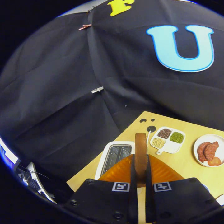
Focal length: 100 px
**Question:** what is distance between the white toaster @ (114, 155) and the white divided tray @ (169, 140)
Round it. Reply in plain English.
**Answer:** A string stretched from the white toaster @ (114, 155) to the white divided tray @ (169, 140) would measure 29 cm.

**Question:** Quick one: the white toaster @ (114, 155) or the white divided tray @ (169, 140), which is farther out from the camera? Reply in plain English.
**Answer:** Seen from the camera, of the white divided tray @ (169, 140) and the white toaster @ (114, 155) the further one is the white divided tray.

**Question:** Does the white plate @ (211, 150) appear closer to the camera than the spot at (88, 108) in this picture? (Y/N)
**Answer:** Y

**Question:** Identify whichever of the spot at (86, 132) and the spot at (143, 40) lies farther from the camera. Reply in plain English.
**Answer:** When the spot at (86, 132) and the spot at (143, 40) are compared by camera distance, the farther is the spot at (86, 132).

**Question:** depth from camera for the spot at (121, 121)
Round it. Reply in plain English.
**Answer:** The range from the camera to the spot at (121, 121) is 97 cm.

**Question:** Depth-wise, the spot at (75, 79) or the spot at (125, 121): which comes first? Reply in plain English.
**Answer:** Looking at the spot at (75, 79) and the spot at (125, 121), the camera sits closer to the spot at (75, 79).

**Question:** Is the spot at (109, 48) less than 30 cm from the camera? (Y/N)
**Answer:** N

